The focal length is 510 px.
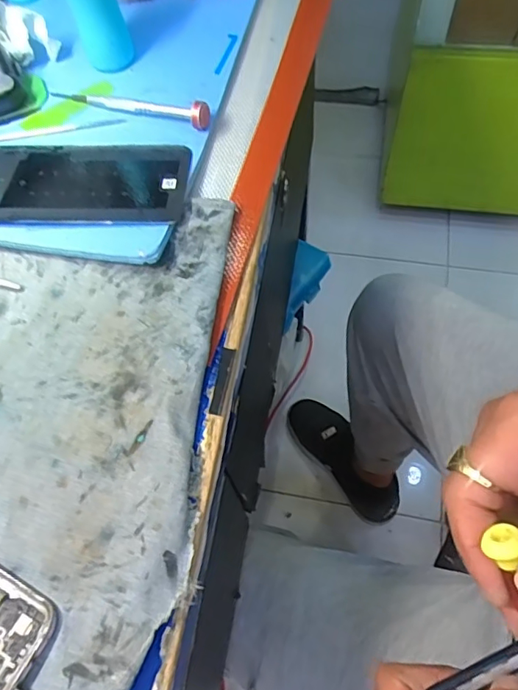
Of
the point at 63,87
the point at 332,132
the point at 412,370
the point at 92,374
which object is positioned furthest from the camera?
the point at 332,132

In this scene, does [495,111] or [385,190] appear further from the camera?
[385,190]

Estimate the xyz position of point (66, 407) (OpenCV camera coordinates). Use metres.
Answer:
(-0.103, 0.034, 0.272)

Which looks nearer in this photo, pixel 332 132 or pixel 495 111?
pixel 495 111

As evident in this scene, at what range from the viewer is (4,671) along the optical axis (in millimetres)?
212

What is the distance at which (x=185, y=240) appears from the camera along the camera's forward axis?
31.1 centimetres

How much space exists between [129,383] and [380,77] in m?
1.584

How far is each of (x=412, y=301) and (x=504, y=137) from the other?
73.6 centimetres

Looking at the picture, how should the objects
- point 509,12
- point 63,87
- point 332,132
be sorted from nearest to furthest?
1. point 63,87
2. point 509,12
3. point 332,132

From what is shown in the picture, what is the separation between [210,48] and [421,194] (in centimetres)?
98.1

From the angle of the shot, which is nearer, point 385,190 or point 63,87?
point 63,87

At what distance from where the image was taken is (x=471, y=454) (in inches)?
8.30

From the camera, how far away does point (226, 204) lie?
32.4 centimetres

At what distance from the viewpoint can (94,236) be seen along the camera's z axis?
0.304 meters

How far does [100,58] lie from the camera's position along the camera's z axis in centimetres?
37.7

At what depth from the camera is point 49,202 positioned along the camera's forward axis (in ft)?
1.056

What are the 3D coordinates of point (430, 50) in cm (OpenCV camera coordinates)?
(30.9, -53.0, 91.3)

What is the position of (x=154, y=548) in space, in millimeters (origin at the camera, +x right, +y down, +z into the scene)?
(-49, 95, 237)

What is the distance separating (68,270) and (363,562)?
376 millimetres

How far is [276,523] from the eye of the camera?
1.006 meters

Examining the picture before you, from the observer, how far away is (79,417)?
26.9 cm

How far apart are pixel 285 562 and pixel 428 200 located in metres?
1.054

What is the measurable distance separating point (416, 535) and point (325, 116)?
1.145 m
